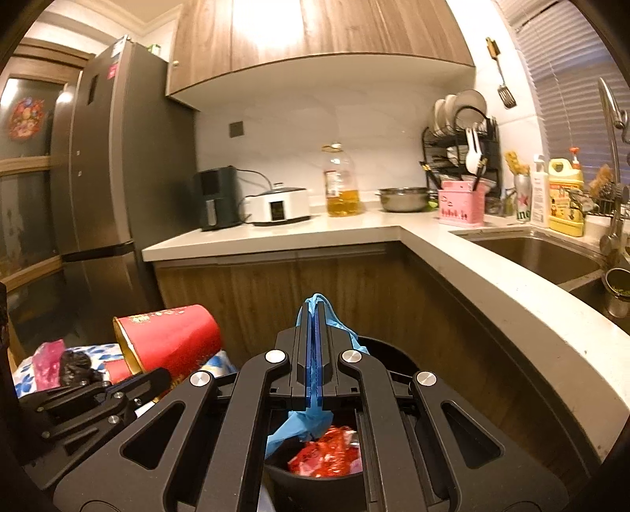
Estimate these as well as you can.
Question: Let me know the depth of the blue glove @ (303,423).
(a) 0.297 metres
(b) 0.625 metres
(c) 0.141 metres
(d) 0.067 metres
Answer: c

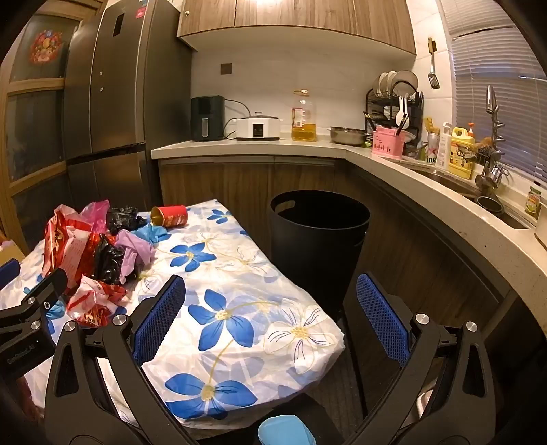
Question: Let me know the depth of the L-shaped counter @ (392,170).
(a) 0.484 metres
(b) 0.230 metres
Answer: a

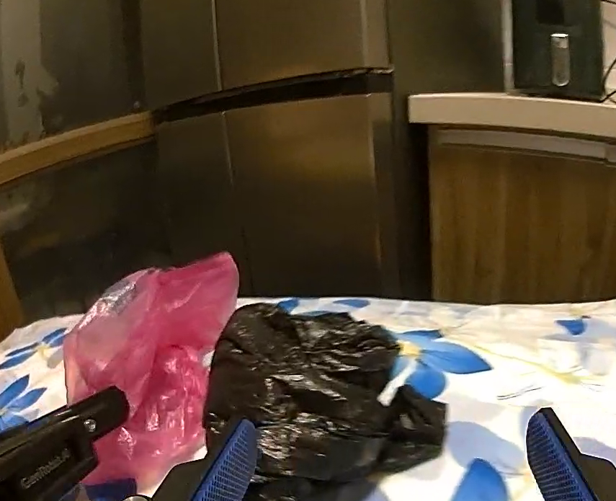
Question: Let me know the depth of the steel fridge @ (290,65).
(a) 0.732 metres
(b) 0.394 metres
Answer: a

